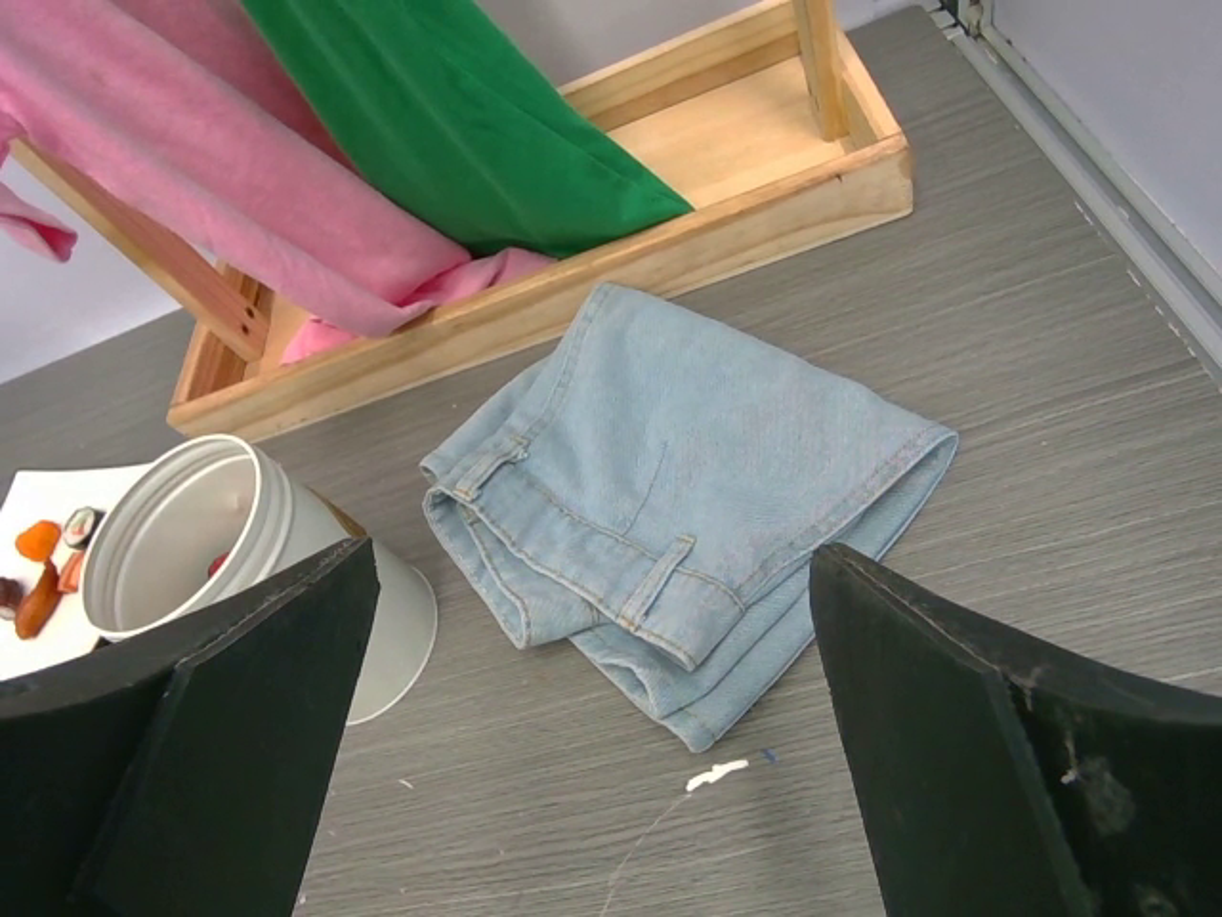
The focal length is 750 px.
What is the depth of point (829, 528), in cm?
36.3
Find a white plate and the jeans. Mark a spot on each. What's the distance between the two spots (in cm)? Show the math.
White plate: pixel (41, 495), depth ≈ 65.6 cm
Jeans: pixel (638, 501), depth ≈ 42.6 cm
Difference across the image ≈ 51.7 cm
Depth difference = 65.6 − 42.6 = 23.0 cm
Total distance = √(difference across the image² + depth difference²) = √(51.7² + 23.0²) = 56.6 cm
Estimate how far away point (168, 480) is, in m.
0.387
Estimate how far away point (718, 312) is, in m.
0.499
